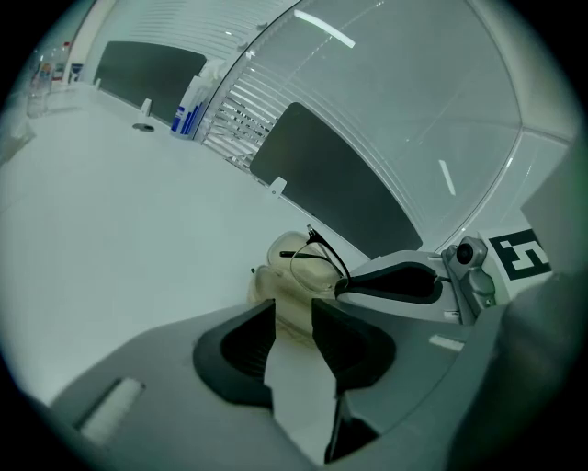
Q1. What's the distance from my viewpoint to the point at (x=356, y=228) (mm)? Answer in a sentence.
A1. Relative to the camera, the point at (x=356, y=228) sits at a depth of 492 mm.

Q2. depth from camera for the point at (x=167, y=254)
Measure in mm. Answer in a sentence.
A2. The point at (x=167, y=254) appears at a camera distance of 122 mm.

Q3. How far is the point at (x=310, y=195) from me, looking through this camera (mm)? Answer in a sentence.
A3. The point at (x=310, y=195) has a depth from the camera of 431 mm.

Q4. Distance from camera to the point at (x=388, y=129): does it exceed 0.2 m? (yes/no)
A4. Yes.

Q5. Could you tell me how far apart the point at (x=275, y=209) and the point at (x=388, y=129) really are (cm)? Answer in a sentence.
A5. A straight line from the point at (x=275, y=209) to the point at (x=388, y=129) would be 45.3 cm long.

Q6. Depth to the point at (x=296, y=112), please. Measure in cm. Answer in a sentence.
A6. The z-distance from the camera to the point at (x=296, y=112) is 30.5 cm.

